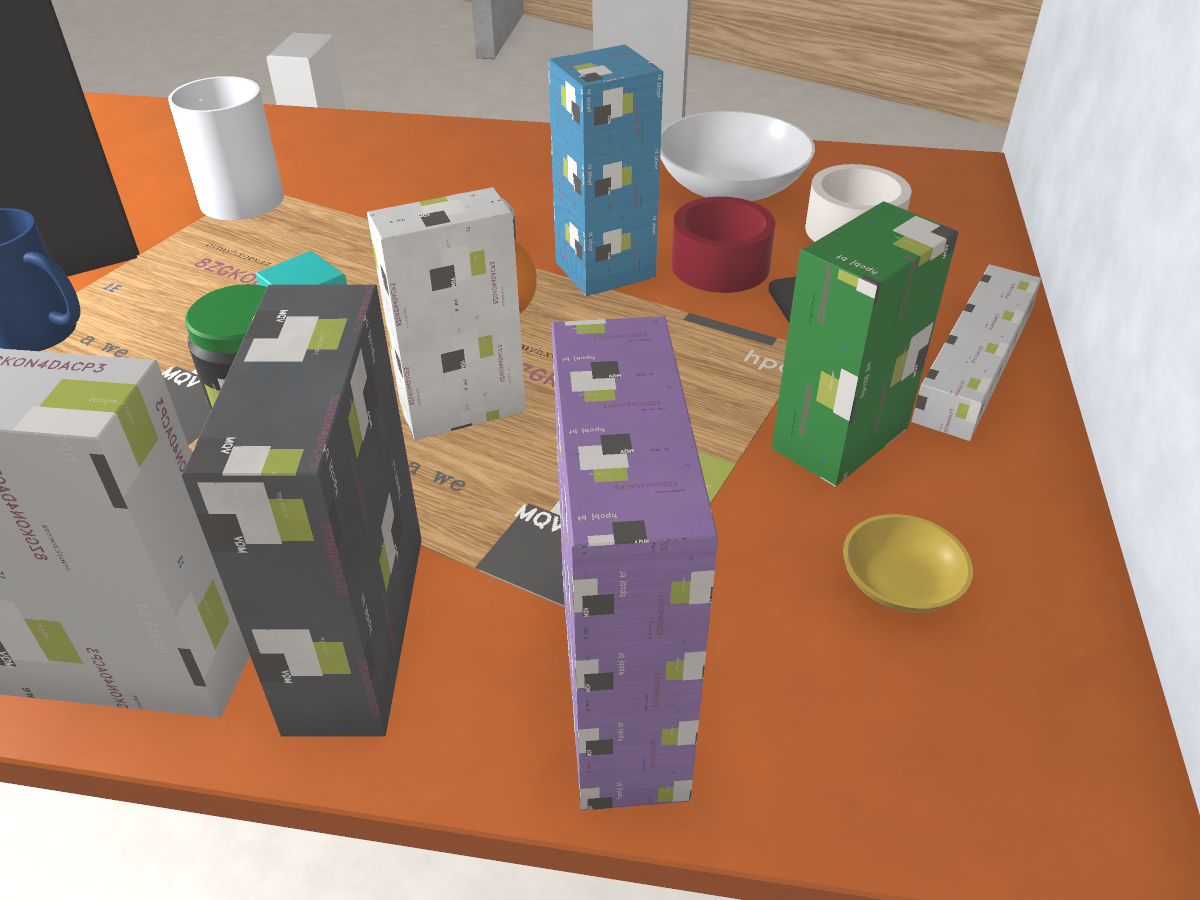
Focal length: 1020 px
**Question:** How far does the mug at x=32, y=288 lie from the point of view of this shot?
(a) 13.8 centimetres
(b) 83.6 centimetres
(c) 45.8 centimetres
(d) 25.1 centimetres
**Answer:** b

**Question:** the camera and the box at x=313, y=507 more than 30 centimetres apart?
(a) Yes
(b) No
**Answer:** a

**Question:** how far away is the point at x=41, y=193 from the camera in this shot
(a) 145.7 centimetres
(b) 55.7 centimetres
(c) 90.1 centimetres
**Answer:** c

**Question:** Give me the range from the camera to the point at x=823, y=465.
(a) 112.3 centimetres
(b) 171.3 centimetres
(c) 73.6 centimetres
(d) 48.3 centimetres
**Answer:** c

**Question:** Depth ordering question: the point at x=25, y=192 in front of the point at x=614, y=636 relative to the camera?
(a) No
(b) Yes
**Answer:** a

